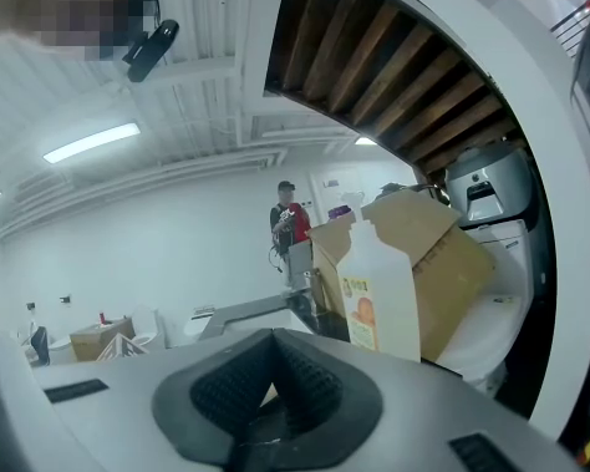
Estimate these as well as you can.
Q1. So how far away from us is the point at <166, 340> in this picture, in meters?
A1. 2.22

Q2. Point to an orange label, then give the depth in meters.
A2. <364, 314>, 0.23 m

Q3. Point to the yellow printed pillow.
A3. not in frame

